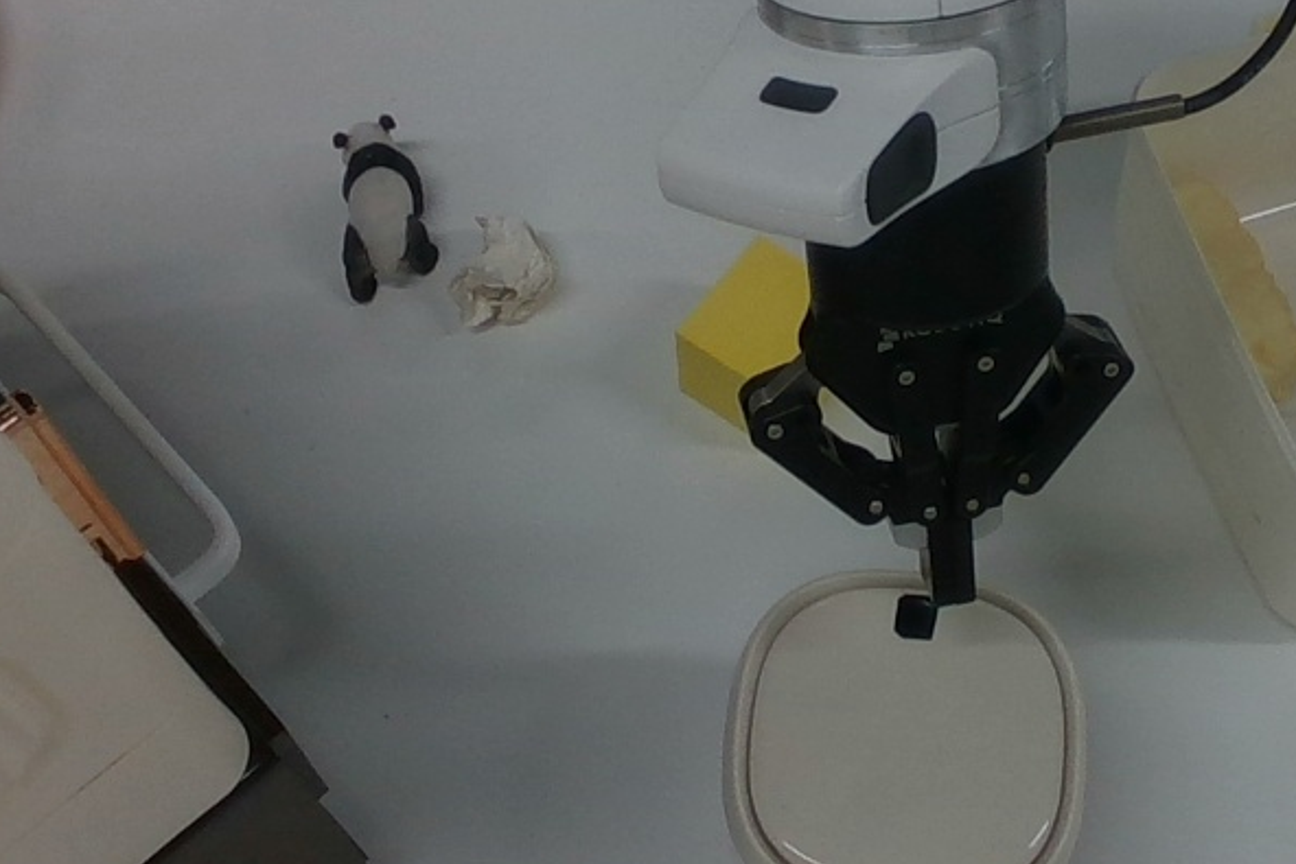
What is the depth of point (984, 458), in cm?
63.0
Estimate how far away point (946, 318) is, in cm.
57.3
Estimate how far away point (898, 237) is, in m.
0.557
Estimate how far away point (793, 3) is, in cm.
52.9
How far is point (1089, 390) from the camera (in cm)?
62.8
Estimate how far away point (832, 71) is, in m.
0.519
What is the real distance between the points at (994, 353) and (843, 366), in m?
0.047
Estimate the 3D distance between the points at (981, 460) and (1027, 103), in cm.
13.6
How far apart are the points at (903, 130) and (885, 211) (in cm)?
2.2
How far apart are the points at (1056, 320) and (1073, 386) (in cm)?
2.6
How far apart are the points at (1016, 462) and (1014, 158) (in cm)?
11.6
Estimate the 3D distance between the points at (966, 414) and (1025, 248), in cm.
6.7
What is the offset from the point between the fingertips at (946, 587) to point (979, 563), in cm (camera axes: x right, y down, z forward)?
1.0, -0.9, -1.2
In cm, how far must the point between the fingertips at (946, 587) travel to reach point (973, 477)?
5.7
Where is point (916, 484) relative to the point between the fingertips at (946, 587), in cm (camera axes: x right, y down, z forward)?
-1.3, -3.7, -4.2
